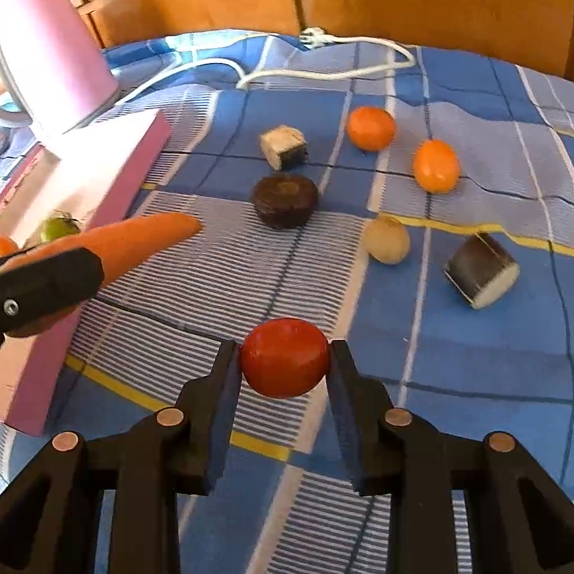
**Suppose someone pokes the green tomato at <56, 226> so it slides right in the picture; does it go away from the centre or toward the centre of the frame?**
toward the centre

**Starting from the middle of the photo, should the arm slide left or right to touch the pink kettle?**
left

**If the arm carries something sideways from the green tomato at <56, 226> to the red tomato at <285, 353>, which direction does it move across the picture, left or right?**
right

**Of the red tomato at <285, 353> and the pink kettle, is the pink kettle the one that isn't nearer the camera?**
yes

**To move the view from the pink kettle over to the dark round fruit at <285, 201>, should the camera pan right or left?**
right

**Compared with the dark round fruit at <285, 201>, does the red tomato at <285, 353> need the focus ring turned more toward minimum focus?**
yes

